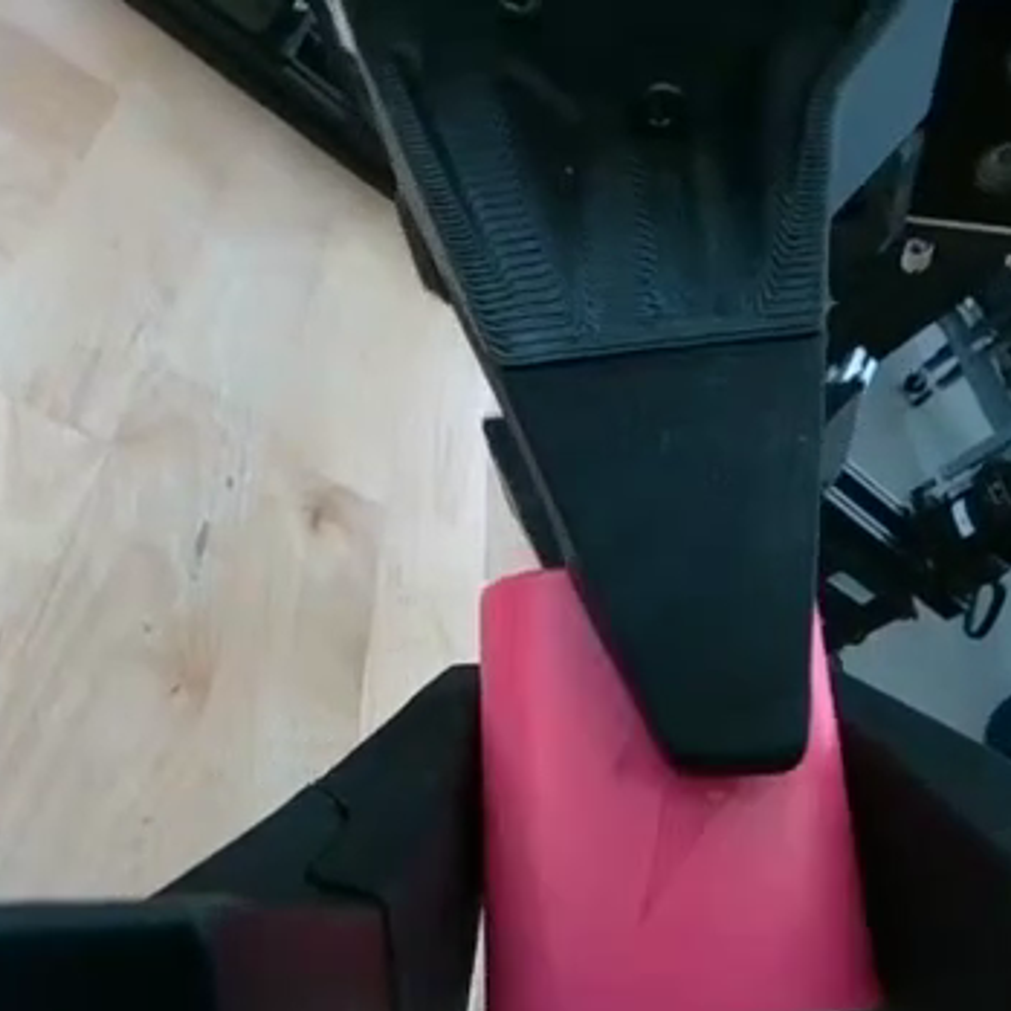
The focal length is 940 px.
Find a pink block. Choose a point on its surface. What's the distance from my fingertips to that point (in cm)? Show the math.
Where the fingertips would meet: pixel (636, 696), depth ≈ 11.0 cm
Pink block: pixel (673, 896), depth ≈ 7.4 cm
Forward = object depth − fingertip depth = 7.4 − 11.0 = -3.6 cm
Right of the fingertips ≈ 0.0 cm
Down from the fingertips ≈ 1.0 cm
Total distance = √(forward² + right² + down²) = √((-3.6)² + 0.0² + 1.0²) = 3.7 cm
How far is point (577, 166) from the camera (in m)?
0.083
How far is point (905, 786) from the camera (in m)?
0.078
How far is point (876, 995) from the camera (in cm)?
8.0
